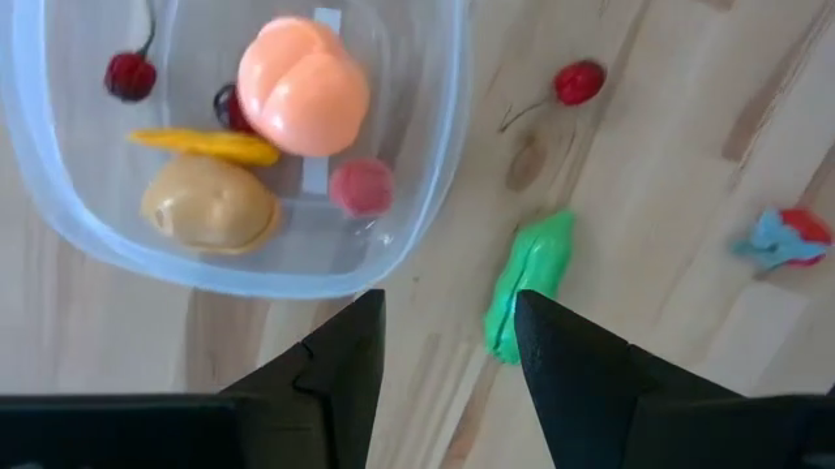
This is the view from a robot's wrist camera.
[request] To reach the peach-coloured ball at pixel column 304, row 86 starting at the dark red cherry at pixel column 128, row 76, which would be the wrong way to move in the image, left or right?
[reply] left
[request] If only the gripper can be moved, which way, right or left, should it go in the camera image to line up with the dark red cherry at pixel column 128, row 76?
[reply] left
